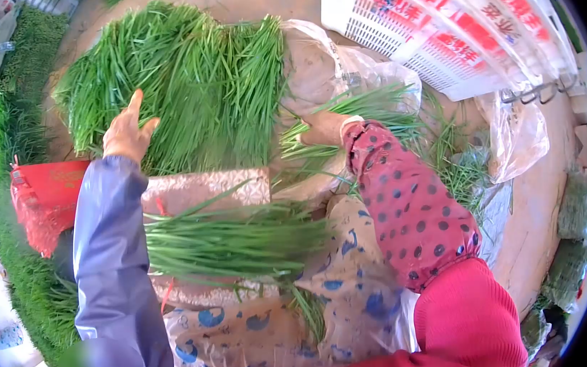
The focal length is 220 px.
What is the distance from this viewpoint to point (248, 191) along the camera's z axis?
419 mm

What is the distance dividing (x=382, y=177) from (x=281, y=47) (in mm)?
570

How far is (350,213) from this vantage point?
1.564 ft

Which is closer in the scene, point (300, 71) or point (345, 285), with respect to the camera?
point (345, 285)

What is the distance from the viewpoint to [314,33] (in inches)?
22.98

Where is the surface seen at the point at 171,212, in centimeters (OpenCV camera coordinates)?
(-26.2, 6.5, 42.2)

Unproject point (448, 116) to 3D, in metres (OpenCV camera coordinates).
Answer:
(0.585, -0.238, 0.646)

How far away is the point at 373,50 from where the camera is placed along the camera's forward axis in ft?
2.029

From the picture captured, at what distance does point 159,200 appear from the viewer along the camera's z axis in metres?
0.420

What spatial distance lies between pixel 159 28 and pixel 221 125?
1.246 feet

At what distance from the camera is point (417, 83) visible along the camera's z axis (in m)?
0.568

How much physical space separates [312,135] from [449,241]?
30.7 centimetres

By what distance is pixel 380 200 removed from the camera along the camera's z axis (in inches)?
10.79

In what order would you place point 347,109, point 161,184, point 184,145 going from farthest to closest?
point 347,109, point 184,145, point 161,184

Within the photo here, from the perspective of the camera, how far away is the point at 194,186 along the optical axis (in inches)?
16.51

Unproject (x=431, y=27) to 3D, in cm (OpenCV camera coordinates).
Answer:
(35.6, -37.6, 35.9)

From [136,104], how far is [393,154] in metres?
0.404

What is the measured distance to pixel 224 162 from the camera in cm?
60.3

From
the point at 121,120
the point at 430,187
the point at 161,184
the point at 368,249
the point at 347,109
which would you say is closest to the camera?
the point at 430,187

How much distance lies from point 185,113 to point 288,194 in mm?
372

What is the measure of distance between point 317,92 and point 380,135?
0.432 meters

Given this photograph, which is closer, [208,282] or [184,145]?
[208,282]

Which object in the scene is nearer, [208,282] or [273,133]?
[208,282]
